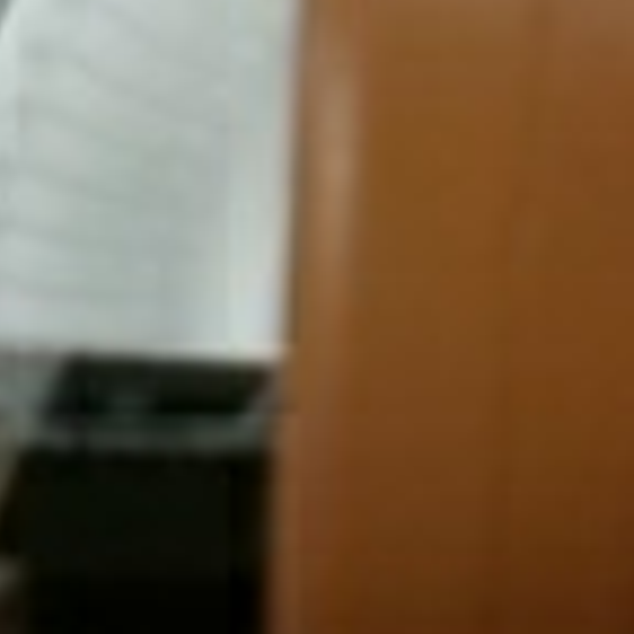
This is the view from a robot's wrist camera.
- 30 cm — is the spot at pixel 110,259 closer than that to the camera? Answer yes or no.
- yes
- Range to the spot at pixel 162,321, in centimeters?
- 20.1 cm
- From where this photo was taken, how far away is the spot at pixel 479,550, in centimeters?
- 4.4 cm
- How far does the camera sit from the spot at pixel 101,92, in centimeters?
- 18.6 cm
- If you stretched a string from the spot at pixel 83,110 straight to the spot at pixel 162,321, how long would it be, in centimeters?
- 3.4 cm
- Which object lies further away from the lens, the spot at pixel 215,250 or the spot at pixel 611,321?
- the spot at pixel 215,250
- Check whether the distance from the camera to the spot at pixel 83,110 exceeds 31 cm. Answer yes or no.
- no
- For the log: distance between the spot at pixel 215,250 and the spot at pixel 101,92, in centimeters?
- 2.8 cm
